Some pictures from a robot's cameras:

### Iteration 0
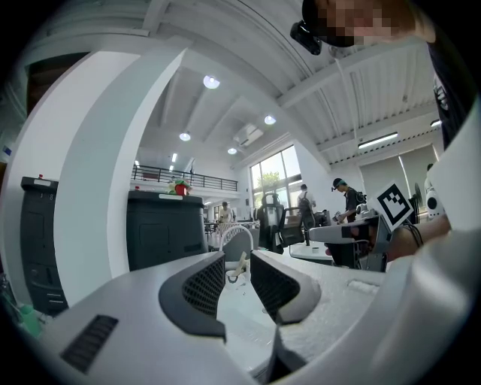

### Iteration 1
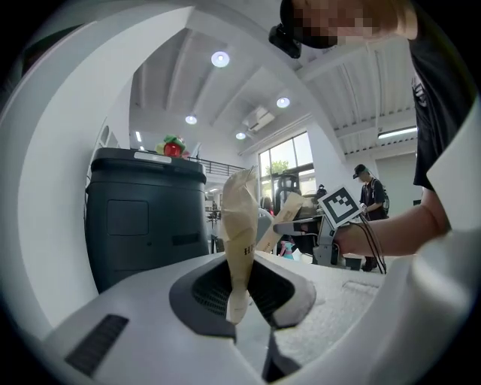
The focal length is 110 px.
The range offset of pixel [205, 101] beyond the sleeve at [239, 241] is 4.12 meters.
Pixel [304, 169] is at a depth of 4.83 meters.
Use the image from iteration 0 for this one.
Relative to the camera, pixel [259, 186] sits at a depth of 6.76 meters.
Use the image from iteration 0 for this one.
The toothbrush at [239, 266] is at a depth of 0.56 meters.
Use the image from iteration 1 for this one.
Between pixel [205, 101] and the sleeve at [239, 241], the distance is 6.11 meters.
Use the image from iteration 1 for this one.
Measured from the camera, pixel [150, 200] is 0.35 meters away.
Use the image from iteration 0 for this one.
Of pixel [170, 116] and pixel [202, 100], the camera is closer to pixel [202, 100].
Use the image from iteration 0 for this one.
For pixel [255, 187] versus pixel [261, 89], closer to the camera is pixel [261, 89].
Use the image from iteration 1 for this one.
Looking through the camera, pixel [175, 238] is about 0.39 meters away.
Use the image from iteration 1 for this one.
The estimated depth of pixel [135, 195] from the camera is 0.32 meters.
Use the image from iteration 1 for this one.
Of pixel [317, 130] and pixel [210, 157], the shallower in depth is pixel [317, 130].
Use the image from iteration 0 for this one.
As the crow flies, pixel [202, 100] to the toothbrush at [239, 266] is 5.23 meters.
